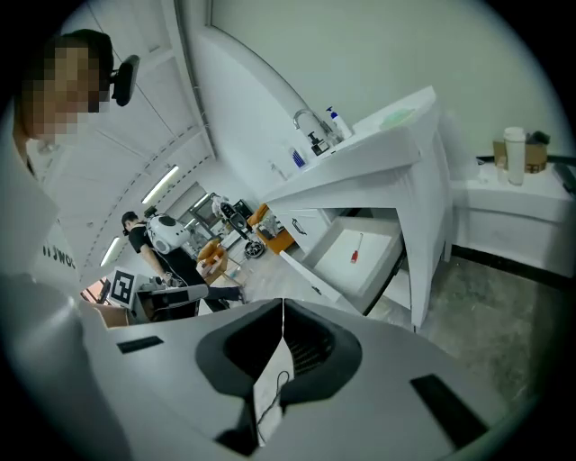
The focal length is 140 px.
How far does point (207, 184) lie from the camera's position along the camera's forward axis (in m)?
4.027

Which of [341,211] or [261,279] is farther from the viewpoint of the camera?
[261,279]

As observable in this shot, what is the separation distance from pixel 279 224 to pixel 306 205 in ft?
2.924

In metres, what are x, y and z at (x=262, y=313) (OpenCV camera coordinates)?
(-0.016, 0.053, 0.081)

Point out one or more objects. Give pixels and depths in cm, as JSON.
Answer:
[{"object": "drawer", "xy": [355, 257], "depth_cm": 37.9}]

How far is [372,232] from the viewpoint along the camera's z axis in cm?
37.9

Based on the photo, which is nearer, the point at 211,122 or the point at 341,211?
the point at 341,211

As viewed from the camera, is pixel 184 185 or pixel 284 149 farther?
pixel 184 185

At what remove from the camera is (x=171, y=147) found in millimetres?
2100

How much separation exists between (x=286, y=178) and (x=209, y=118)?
248.9cm

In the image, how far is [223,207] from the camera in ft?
11.061

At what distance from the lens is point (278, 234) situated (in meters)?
1.445

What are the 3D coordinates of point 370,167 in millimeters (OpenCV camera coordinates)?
(119, -92, 164)

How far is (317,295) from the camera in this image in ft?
3.144

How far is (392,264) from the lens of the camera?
262 mm

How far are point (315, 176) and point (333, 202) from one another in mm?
124

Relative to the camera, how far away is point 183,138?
2.154m

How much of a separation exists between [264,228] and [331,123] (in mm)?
1068
